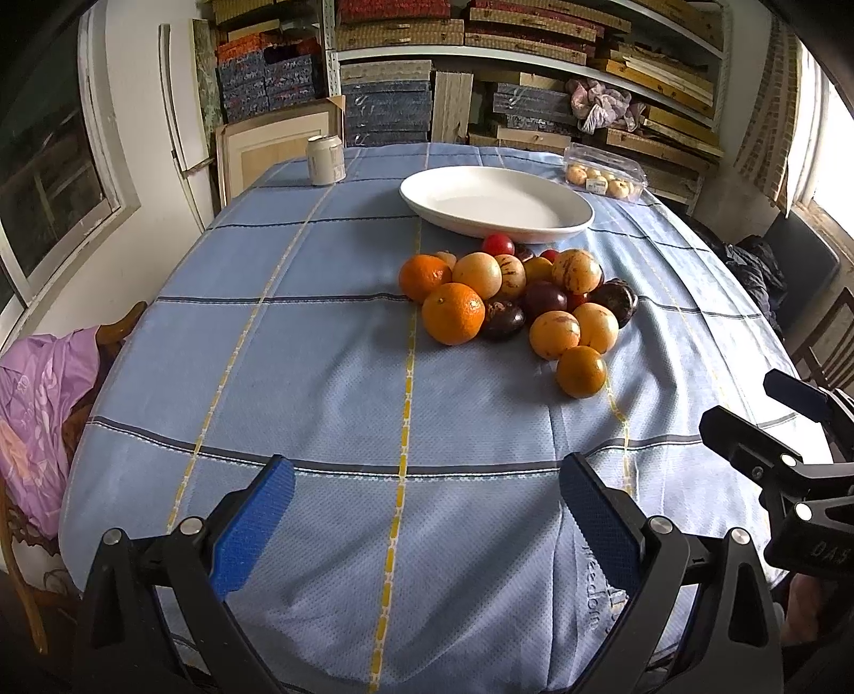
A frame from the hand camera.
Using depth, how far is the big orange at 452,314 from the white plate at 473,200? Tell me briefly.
Around 27.9 centimeters.
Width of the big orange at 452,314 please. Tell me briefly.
I'd estimate 4.5 centimeters.
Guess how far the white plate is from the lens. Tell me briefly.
Estimated at 42.7 centimeters.
